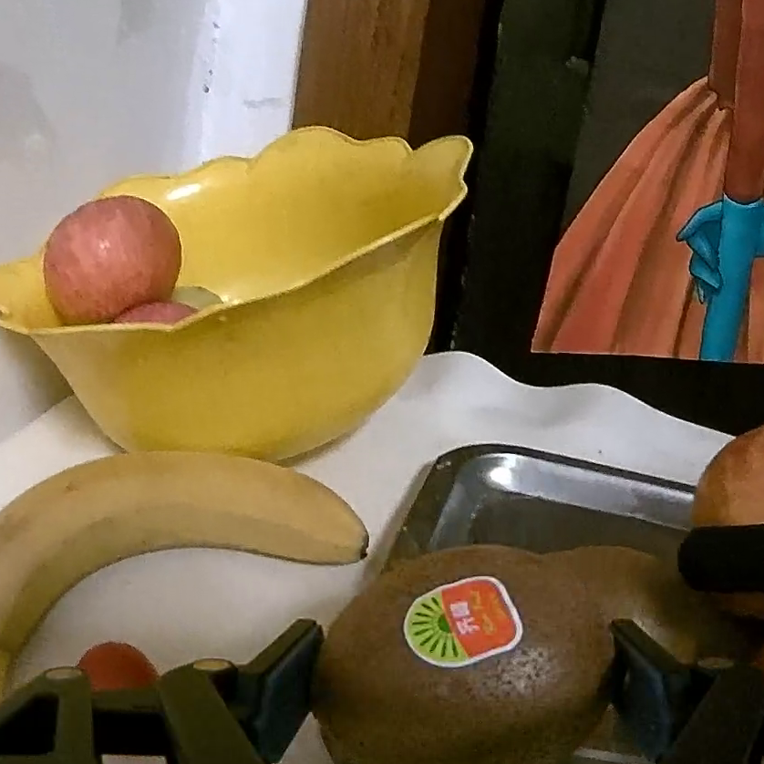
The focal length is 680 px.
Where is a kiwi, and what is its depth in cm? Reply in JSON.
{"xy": [423, 715], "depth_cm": 11.4}
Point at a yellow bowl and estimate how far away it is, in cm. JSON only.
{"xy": [317, 233], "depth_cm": 34.4}
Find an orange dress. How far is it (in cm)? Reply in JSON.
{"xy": [621, 291], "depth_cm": 72.9}
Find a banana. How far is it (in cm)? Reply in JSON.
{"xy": [99, 513], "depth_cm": 20.0}
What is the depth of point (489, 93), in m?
0.558
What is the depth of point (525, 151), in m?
0.601
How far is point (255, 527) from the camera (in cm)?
22.8
